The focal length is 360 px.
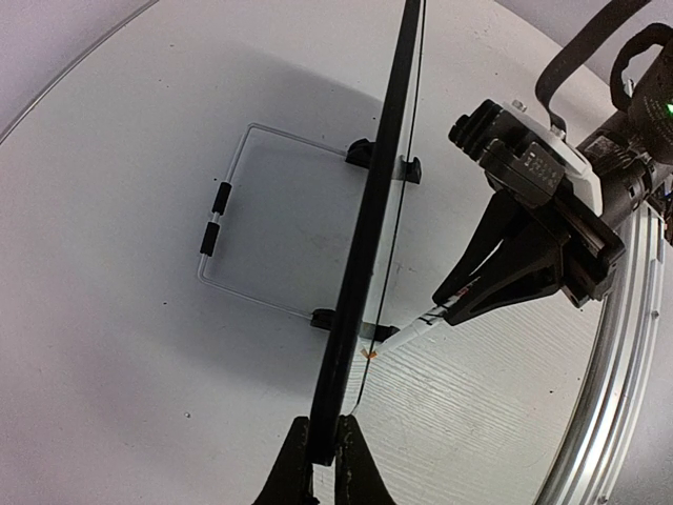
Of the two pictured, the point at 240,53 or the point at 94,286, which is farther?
the point at 240,53

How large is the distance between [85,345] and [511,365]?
38.3 cm

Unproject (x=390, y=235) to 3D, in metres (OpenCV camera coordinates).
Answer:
(0.057, -0.010, 0.319)

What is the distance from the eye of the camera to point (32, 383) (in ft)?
0.75

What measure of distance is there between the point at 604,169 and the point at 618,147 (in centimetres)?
1.8

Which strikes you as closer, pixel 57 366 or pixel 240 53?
pixel 57 366

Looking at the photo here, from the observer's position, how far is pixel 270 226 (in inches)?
12.06

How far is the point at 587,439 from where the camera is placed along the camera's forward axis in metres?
0.27

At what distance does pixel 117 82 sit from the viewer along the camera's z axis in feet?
1.11

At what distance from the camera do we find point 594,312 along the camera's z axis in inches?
12.86

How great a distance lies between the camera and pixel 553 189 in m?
0.14

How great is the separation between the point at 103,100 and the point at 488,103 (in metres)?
0.39

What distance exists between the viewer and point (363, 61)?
390mm

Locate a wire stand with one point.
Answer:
(208,239)

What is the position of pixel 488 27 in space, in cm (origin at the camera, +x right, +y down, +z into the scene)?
(26.2, -35.5, 46.8)

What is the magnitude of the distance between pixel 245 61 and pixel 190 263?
24.1cm

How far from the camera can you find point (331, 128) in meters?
0.35
